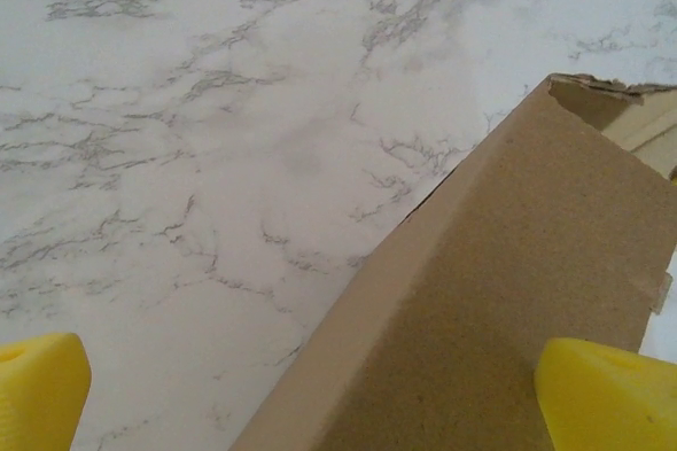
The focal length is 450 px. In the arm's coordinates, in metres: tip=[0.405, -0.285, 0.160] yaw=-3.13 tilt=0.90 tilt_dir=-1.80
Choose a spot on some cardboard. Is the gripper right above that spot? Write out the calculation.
Cardboard: pixel (545, 239)
Spot straight below the gripper: (229, 372)
Error right in the picture ≈ 0.054 m
Error up in the picture ≈ 0.028 m
Picture right, in the arm's axes = (cos(yaw), sin(yaw)) = (cos(-3.13), sin(-3.13)) = (-1.000, -0.012)
Picture up, in the arm's axes = (-sin(yaw), cos(yaw)) = (0.012, -1.000)
Move = error right × picture right + error up × picture up = 0.054 × (-1.000, -0.012) + 0.028 × (0.012, -1.000) = (-0.054, -0.029) m
Goal = tip + move = (0.405, -0.285) + (-0.054, -0.029) = (0.351, -0.314) m
Distance to move = √((-0.054)² + (-0.029)²) = 0.061 m
Lined up (within 0.02 m)? 0.061 ≥ 0.02, so no
